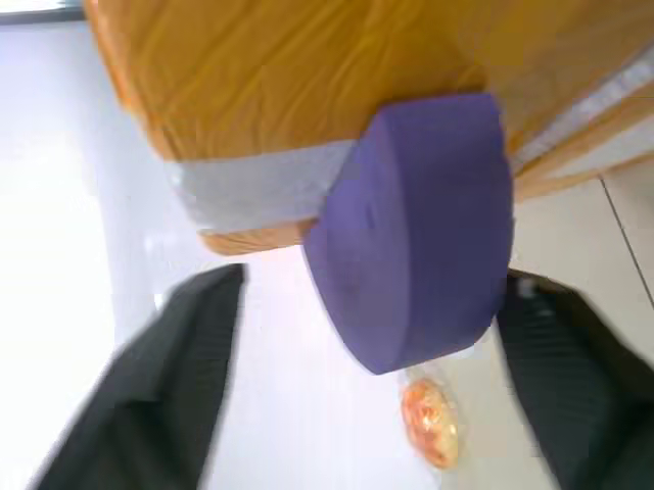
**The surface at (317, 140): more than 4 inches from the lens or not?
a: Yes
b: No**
b

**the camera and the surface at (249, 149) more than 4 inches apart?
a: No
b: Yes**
a

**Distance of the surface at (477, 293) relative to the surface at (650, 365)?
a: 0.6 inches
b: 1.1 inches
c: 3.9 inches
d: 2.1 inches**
b

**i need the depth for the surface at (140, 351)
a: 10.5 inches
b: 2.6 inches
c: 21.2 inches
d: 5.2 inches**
b

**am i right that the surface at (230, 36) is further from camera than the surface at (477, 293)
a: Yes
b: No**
b

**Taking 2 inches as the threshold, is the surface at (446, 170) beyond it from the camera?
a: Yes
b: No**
a

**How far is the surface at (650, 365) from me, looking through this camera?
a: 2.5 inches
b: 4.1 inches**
a

